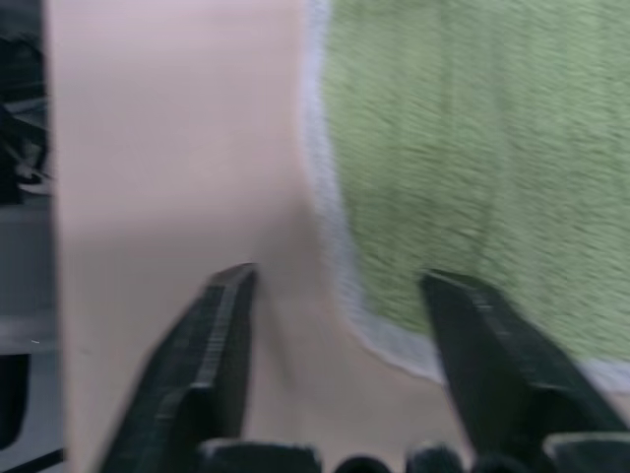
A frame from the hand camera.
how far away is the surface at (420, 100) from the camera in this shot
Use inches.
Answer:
Roughly 4.3 inches.
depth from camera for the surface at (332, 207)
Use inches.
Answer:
Roughly 4.3 inches.
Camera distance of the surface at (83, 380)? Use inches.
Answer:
Roughly 3.8 inches.
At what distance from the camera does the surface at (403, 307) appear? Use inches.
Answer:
Roughly 4.0 inches.
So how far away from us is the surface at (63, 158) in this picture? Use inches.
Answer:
Roughly 4.4 inches.
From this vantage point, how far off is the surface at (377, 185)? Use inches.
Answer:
Roughly 4.2 inches.
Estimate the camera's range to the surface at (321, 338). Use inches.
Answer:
Roughly 4.0 inches.
